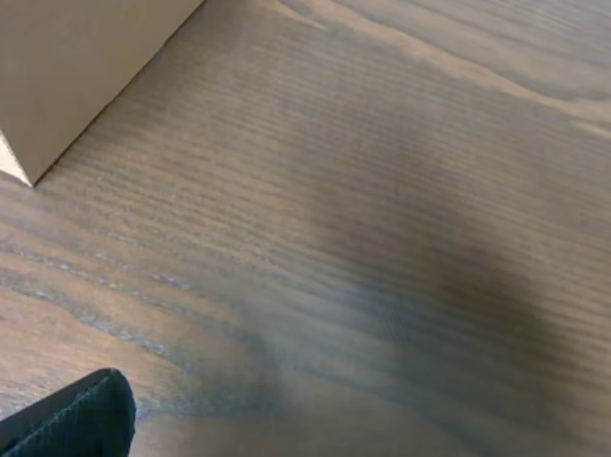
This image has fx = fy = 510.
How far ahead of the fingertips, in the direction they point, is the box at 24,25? 8.9 cm
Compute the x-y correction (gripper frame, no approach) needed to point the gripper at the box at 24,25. 10.5 cm left, then 6.2 cm up
